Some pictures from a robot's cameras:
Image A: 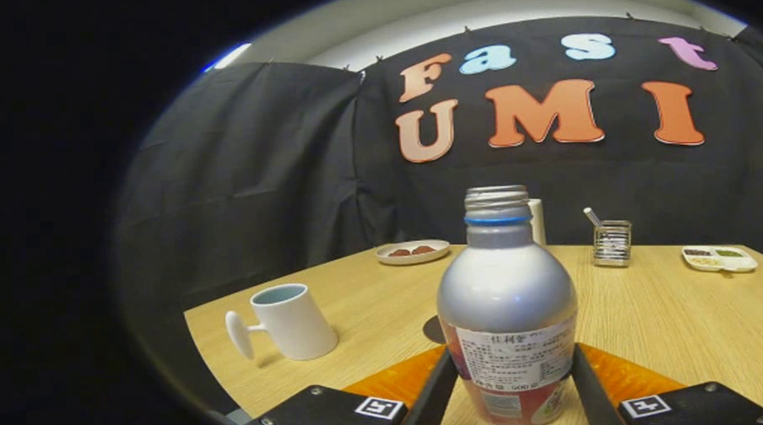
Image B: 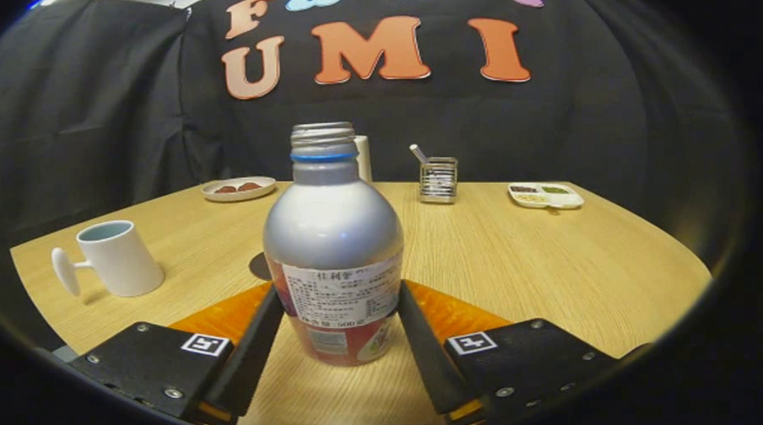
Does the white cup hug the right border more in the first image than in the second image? yes
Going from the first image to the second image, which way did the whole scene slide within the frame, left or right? left
